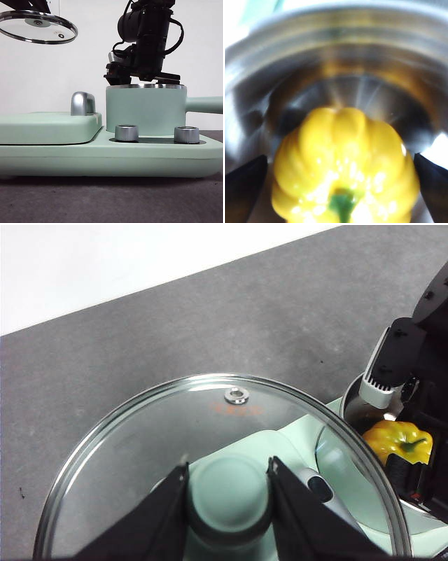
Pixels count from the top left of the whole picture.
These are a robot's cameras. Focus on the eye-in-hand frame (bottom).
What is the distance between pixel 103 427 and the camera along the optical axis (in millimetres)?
158

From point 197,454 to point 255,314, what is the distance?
17.69 inches

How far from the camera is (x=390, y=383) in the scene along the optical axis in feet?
0.711

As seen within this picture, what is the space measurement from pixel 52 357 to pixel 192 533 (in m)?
0.483

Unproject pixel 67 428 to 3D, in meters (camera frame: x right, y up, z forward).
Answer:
(-0.220, -0.048, 0.436)

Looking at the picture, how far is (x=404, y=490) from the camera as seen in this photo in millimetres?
241

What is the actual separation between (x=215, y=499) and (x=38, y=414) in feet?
1.417

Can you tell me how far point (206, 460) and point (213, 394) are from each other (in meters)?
0.069

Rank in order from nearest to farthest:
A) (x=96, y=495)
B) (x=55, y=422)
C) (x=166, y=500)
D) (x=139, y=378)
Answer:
(x=166, y=500), (x=96, y=495), (x=55, y=422), (x=139, y=378)

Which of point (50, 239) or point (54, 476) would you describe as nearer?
point (54, 476)

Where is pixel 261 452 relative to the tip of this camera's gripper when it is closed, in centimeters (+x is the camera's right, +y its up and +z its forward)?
(1.5, 0.1, 3.0)

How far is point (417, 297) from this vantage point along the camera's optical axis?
1.989 ft

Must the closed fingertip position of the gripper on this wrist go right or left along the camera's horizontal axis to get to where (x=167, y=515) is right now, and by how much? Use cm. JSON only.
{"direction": "left", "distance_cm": 1.7}

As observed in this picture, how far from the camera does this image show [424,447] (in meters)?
0.303

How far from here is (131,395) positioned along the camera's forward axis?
466 millimetres

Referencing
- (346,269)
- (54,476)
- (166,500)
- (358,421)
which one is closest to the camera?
(166,500)

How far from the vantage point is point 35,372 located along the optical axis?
0.482 m

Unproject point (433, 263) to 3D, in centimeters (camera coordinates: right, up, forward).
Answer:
(42.7, 27.2, 66.4)

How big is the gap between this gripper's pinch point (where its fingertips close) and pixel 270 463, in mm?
17

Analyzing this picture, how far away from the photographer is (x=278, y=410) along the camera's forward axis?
0.558 ft

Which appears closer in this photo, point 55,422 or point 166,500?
point 166,500

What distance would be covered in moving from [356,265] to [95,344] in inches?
20.65

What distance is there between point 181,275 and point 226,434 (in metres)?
0.518

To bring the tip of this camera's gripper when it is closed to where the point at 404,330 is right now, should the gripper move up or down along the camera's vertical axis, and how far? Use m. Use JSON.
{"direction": "up", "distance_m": 0.075}

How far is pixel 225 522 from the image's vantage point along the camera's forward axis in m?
0.098

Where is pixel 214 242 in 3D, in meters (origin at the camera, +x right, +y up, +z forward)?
(-0.029, 0.282, 0.594)
